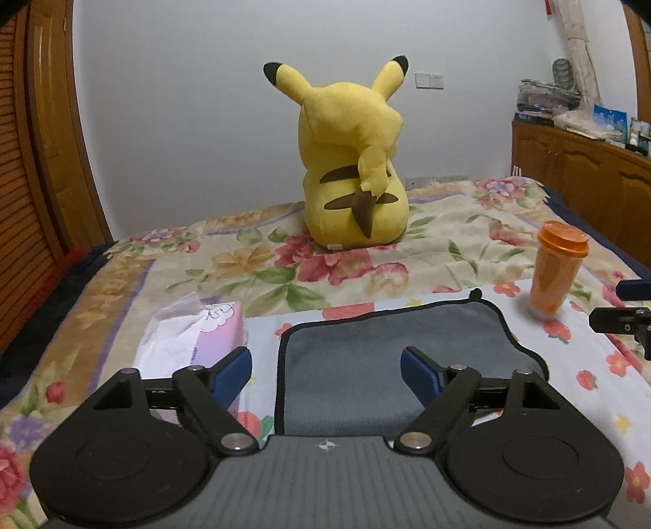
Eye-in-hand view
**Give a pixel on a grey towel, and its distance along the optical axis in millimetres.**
(391, 346), 350 millimetres

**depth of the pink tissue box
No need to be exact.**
It's about 310 millimetres away.

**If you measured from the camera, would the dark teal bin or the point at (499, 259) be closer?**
I can't spot any dark teal bin.

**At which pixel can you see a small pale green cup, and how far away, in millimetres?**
I don't see a small pale green cup.

